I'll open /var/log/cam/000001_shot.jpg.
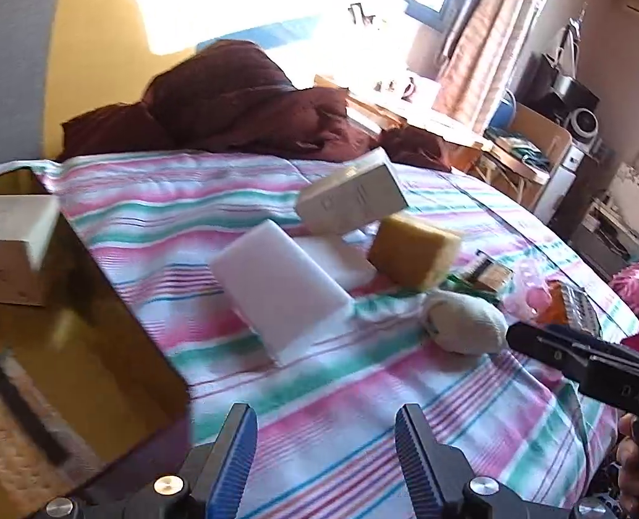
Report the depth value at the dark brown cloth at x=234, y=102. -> Approximately 459 millimetres.
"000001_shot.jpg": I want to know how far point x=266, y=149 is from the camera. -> Approximately 519 millimetres.
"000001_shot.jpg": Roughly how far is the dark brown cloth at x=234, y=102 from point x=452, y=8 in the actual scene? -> Approximately 1593 millimetres.
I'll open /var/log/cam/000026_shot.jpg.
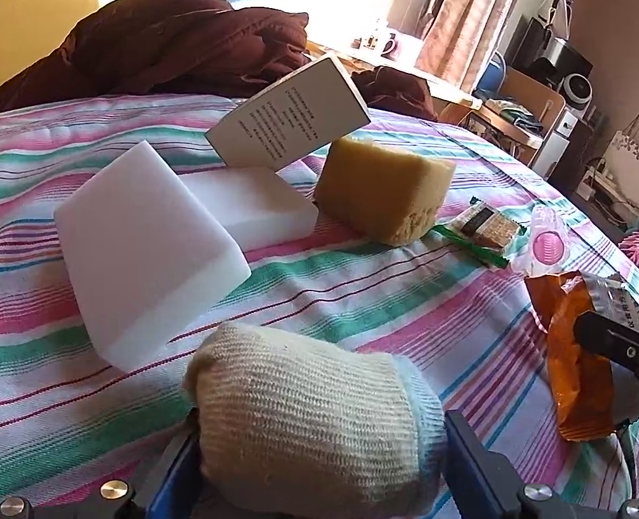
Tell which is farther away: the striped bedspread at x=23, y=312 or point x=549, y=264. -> Point x=549, y=264.
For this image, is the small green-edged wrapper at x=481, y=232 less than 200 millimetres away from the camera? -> No.
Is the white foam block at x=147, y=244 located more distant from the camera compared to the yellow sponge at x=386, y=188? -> No.
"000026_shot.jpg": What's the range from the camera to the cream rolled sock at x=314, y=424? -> Approximately 87 millimetres.
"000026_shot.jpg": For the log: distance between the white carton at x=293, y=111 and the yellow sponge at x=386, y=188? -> Approximately 75 millimetres.
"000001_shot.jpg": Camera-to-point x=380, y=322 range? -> Approximately 300 millimetres.
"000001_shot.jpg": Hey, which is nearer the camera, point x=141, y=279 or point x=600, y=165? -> Point x=141, y=279.
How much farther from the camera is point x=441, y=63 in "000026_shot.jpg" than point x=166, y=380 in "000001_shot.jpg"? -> 1364 millimetres.
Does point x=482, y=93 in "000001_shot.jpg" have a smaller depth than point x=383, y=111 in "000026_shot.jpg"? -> No.
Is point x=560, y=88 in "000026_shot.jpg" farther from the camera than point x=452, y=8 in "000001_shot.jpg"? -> Yes.
